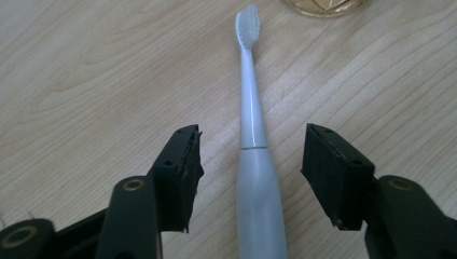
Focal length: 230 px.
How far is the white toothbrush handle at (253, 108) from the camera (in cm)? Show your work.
Physical size: about 4.8 cm
Edges: (253, 65), (253, 147)
Size in the image = 147 - 65 = 82 px
Distance = focal length * physical size / size in the image = 230 * 4.8 / 82 = 13.5 cm
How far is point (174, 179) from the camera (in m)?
0.07
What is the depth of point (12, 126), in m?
0.17
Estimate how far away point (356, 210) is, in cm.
7.4
